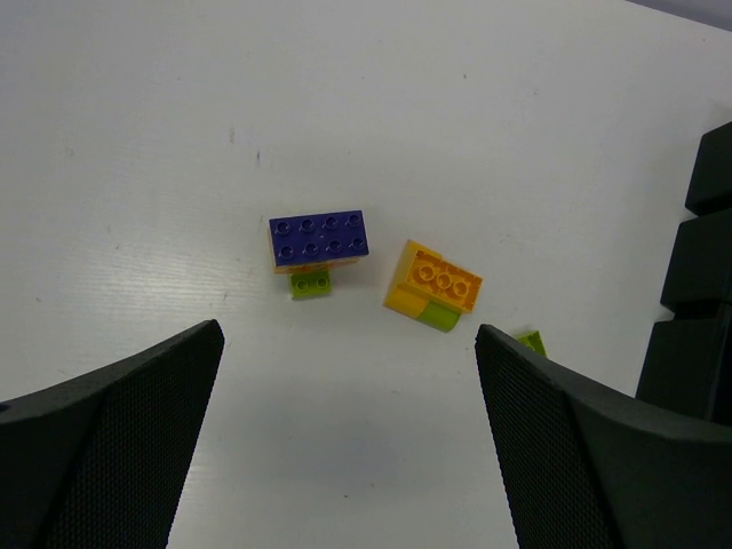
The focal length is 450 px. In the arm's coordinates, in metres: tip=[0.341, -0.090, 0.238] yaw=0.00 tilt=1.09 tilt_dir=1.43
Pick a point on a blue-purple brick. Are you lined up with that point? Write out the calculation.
Blue-purple brick: pixel (319, 237)
Where the gripper would land, going straight down: (286, 350)
Gap right in the picture ≈ 0.011 m
Gap up in the picture ≈ 0.071 m
Picture right, in the arm's axes = (cos(yaw), sin(yaw)) = (cos(0.00), sin(0.00)) = (1.000, 0.000)
Picture up, in the arm's axes = (-sin(yaw), cos(yaw)) = (0.000, 1.000)
Move = gap right · picture right + gap up · picture up = 0.011 · (1.000, 0.000) + 0.071 · (0.000, 1.000) = (0.011, 0.071) m
New position = tip + move = (0.341, -0.090) + (0.011, 0.071) = (0.352, -0.019) m
Length of the move = √(0.011² + 0.071²) = 0.072 m
Lined up (within 0.02 m)? 0.072 ≥ 0.02, so no
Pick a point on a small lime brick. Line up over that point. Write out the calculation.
Small lime brick: pixel (311, 284)
Where the gripper would land, going straight down: (286, 350)
Gap right in the picture ≈ 0.016 m
Gap up in the picture ≈ 0.052 m
Picture right, in the arm's axes = (cos(yaw), sin(yaw)) = (cos(0.00), sin(0.00)) = (1.000, 0.000)
Picture up, in the arm's axes = (-sin(yaw), cos(yaw)) = (0.000, 1.000)
Move = gap right · picture right + gap up · picture up = 0.016 · (1.000, 0.000) + 0.052 · (0.000, 1.000) = (0.016, 0.052) m
New position = tip + move = (0.341, -0.090) + (0.016, 0.052) = (0.357, -0.038) m
Length of the move = √(0.016² + 0.052²) = 0.054 m
Lined up before the move (within 0.02 m)? 0.054 ≥ 0.02, so no
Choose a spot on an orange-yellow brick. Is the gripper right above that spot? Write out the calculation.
Orange-yellow brick: pixel (435, 283)
Where the gripper would land, going straight down: (286, 350)
Gap right in the picture ≈ 0.113 m
Gap up in the picture ≈ 0.056 m
Picture right, in the arm's axes = (cos(yaw), sin(yaw)) = (cos(0.00), sin(0.00)) = (1.000, 0.000)
Picture up, in the arm's axes = (-sin(yaw), cos(yaw)) = (0.000, 1.000)
Move = gap right · picture right + gap up · picture up = 0.113 · (1.000, 0.000) + 0.056 · (0.000, 1.000) = (0.113, 0.056) m
New position = tip + move = (0.341, -0.090) + (0.113, 0.056) = (0.454, -0.034) m
Length of the move = √(0.113² + 0.056²) = 0.126 m
Lined up (within 0.02 m)? 0.126 ≥ 0.02, so no
